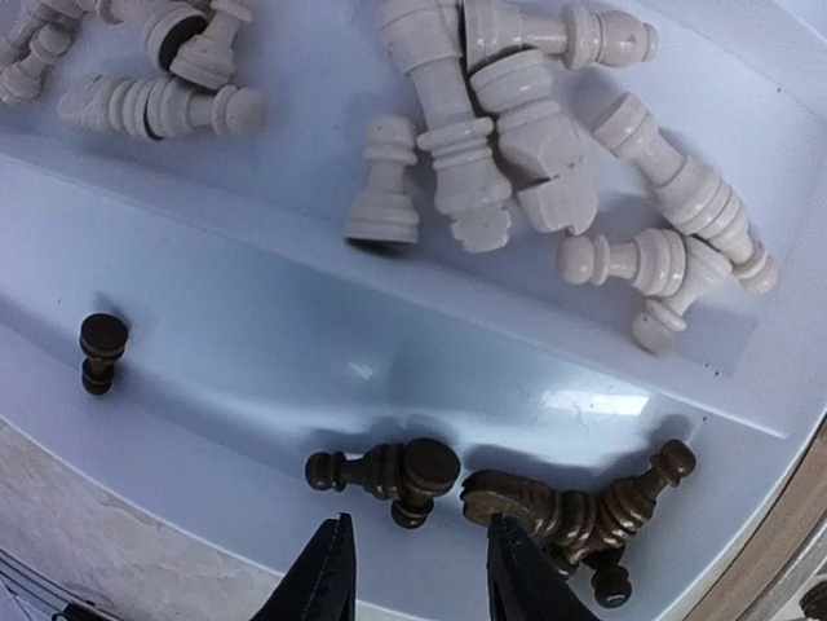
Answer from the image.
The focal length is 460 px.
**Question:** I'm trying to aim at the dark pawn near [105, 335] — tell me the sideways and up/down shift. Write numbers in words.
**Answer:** Ninety-six millimetres left, twenty-nine millimetres up

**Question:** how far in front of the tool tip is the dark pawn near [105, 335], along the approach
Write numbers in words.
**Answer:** Forty millimetres

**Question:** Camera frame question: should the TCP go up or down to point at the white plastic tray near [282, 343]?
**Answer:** Up

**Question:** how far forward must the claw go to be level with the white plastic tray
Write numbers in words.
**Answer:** Forty-two millimetres

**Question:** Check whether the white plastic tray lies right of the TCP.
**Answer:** No

